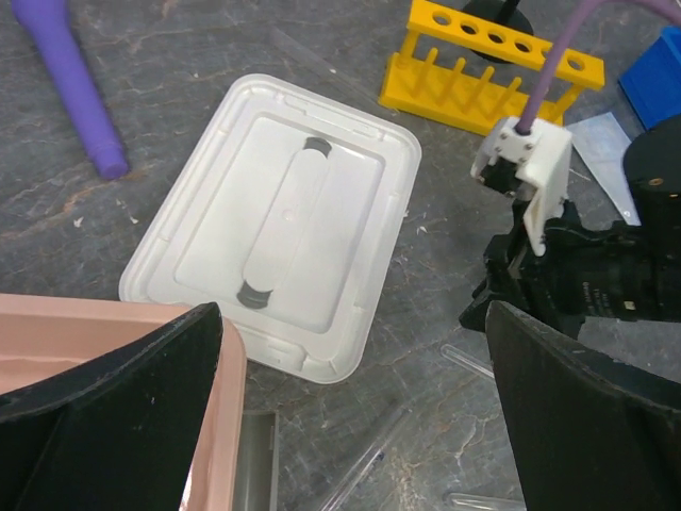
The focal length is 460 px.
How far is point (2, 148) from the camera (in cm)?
42.9
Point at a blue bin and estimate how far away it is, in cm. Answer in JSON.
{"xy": [679, 79], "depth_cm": 56.6}
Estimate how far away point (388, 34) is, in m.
0.593
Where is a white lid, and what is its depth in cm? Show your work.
Pixel: (278, 220)
Edge pixels: (174, 184), (386, 267)
Apparent span = sqrt((386 - 174)**2 + (267 - 184)**2) = 228 px
True span ~ 22.0 cm
Depth = focal length * true span / apparent span = 460 * 22.0 / 228 = 44.4 cm
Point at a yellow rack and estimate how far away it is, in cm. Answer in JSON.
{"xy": [432, 91], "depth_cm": 55.0}
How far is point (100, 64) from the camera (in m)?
0.487
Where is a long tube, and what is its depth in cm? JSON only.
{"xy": [71, 77], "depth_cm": 43.8}
